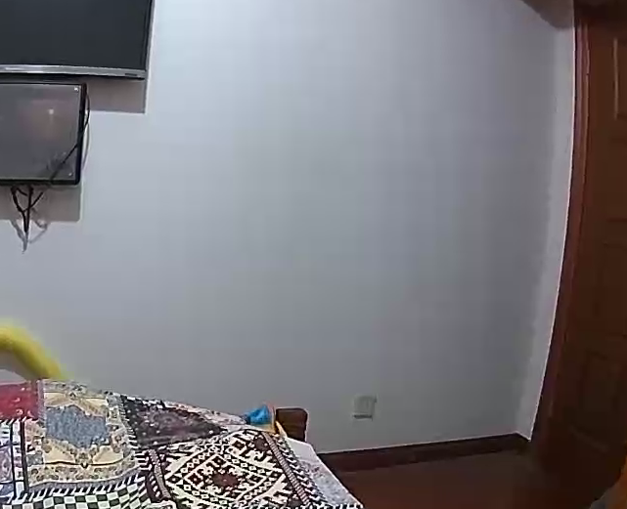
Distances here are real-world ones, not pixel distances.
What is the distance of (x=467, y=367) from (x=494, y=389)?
0.211m

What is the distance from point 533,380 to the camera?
8.277 ft

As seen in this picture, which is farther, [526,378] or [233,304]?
[526,378]

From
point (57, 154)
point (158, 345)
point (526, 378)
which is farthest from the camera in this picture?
point (526, 378)

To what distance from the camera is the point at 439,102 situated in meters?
2.154

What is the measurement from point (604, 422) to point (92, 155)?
6.664 ft

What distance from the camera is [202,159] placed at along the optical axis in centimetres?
177.7

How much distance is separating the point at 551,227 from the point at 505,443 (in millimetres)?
977

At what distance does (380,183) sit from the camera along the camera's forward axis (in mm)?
2070

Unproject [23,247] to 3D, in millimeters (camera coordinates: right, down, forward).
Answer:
(-803, -45, 1560)

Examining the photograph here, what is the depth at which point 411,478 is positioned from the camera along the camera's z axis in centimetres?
214.7

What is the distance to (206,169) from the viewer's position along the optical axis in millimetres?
1788

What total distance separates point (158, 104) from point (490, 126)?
127.2 cm

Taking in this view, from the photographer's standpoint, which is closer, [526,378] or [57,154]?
[57,154]

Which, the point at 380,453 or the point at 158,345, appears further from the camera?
the point at 380,453

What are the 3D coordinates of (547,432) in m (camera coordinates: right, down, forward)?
(1.033, 0.711, 2.392)

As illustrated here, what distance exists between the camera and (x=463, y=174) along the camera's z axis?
2.236m

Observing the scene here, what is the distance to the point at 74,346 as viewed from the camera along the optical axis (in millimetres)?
1655

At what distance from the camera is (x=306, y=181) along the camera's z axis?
1943mm

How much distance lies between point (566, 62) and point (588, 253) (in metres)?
0.842

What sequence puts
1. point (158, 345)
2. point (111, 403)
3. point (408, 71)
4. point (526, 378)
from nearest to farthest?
point (111, 403) < point (158, 345) < point (408, 71) < point (526, 378)

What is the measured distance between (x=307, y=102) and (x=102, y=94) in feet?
2.114

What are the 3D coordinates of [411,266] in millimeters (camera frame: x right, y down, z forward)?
(354, 35, 2177)
